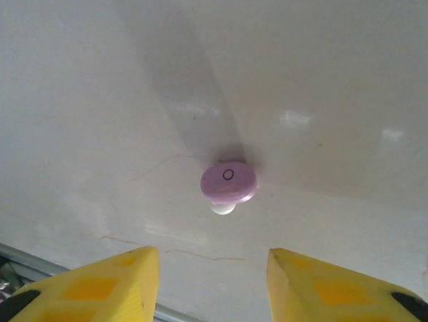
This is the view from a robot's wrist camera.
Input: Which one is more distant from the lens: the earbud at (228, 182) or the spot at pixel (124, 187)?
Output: the spot at pixel (124, 187)
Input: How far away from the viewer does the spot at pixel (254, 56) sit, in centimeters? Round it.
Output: 9 centimeters
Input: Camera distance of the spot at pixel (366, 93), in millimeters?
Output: 81 millimeters
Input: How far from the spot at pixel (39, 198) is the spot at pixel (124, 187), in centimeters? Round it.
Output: 8 centimeters
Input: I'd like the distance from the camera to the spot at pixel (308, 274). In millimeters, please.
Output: 72 millimeters
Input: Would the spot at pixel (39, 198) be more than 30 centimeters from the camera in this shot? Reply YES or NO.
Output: NO
